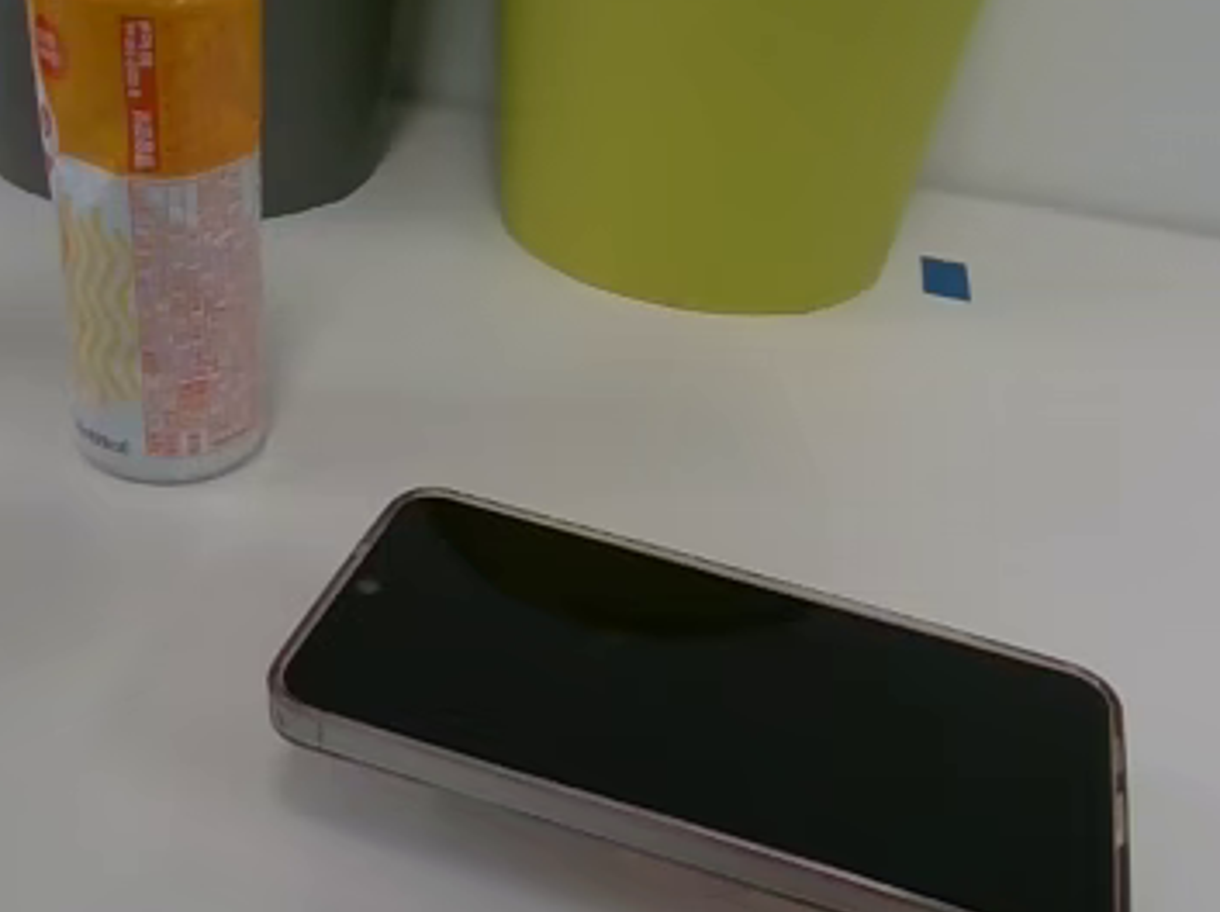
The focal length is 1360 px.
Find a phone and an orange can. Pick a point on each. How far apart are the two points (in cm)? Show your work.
Phone: pixel (900, 775), depth ≈ 25.8 cm
Orange can: pixel (143, 60), depth ≈ 29.7 cm
Gap in the image plane ≈ 21.8 cm
Depth gap = 29.7 - 25.8 = 3.9 cm
Total distance = √(gap in the image plane² + depth gap²) = √(21.8² + 3.9²) = 22.1 cm
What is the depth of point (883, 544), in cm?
39.0
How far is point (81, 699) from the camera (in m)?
0.30
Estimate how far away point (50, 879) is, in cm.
26.2
